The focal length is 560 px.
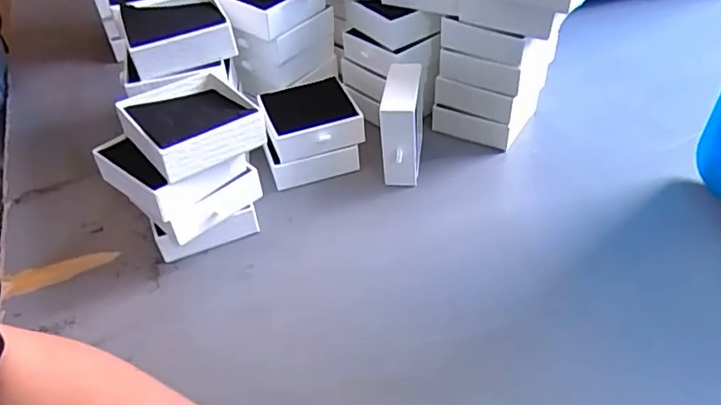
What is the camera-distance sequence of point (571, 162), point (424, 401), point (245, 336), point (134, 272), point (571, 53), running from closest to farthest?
point (424, 401)
point (245, 336)
point (134, 272)
point (571, 162)
point (571, 53)

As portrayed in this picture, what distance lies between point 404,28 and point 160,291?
343 millimetres

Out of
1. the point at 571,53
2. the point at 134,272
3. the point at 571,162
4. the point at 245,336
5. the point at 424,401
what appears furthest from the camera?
the point at 571,53

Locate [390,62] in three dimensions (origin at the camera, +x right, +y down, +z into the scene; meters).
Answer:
(0.030, -0.143, 0.576)

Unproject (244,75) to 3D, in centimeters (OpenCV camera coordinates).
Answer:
(-12.8, -13.9, 61.5)

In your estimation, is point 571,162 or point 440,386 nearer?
point 440,386

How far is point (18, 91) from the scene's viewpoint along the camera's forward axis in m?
0.781

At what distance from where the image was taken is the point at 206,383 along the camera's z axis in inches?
15.76

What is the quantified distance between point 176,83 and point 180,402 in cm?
28.5

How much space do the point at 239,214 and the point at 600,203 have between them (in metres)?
0.331

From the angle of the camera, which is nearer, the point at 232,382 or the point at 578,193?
the point at 232,382

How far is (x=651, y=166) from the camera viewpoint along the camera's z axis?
57.2 centimetres

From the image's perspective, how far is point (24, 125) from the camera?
71.6 cm

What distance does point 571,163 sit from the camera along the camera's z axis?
1.860ft

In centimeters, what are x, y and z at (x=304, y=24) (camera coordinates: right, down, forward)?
(-5.8, -18.2, 57.8)

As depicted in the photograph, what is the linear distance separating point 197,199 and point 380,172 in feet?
0.657

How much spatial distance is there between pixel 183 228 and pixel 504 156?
1.088 ft

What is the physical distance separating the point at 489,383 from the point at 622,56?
0.529 m

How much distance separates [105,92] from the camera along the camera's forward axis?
74.0 cm

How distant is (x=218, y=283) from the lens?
0.480 metres

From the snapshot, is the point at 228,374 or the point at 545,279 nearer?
the point at 228,374

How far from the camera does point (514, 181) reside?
544 mm

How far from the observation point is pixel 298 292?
46.3cm
